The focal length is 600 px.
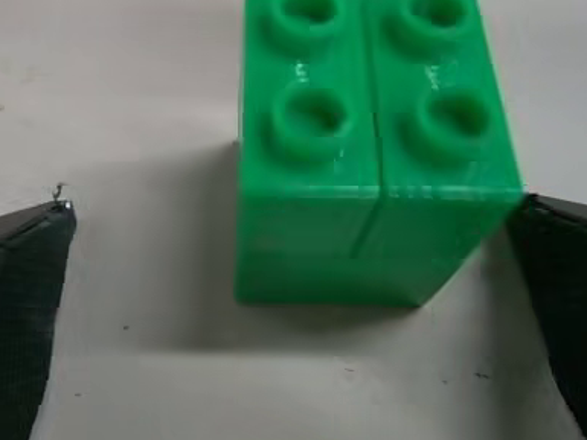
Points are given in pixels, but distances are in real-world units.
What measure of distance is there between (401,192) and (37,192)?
0.217 ft

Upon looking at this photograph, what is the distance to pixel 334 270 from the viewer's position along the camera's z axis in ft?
0.280

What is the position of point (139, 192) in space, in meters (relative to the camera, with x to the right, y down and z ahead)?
(-0.027, -0.005, 0.105)

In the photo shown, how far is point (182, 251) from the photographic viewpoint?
0.099 metres

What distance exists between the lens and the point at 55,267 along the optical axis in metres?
0.086

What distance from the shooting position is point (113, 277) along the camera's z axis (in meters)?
0.096

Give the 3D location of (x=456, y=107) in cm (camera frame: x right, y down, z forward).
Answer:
(2.0, -1.4, 7.6)

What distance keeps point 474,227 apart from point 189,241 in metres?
0.046

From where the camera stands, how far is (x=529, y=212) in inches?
3.67

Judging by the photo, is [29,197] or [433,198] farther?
[29,197]

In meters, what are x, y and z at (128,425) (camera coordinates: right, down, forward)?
(-0.024, 0.030, 0.086)

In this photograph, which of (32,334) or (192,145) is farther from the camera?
(192,145)

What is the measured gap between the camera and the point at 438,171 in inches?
2.82

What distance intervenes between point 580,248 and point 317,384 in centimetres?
4.1

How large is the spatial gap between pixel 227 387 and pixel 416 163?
4.4cm

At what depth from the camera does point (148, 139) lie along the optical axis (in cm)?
11.0

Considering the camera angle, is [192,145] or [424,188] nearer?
[424,188]

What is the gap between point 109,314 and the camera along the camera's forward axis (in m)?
0.093

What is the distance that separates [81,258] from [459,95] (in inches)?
2.50

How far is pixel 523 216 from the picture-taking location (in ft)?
0.312
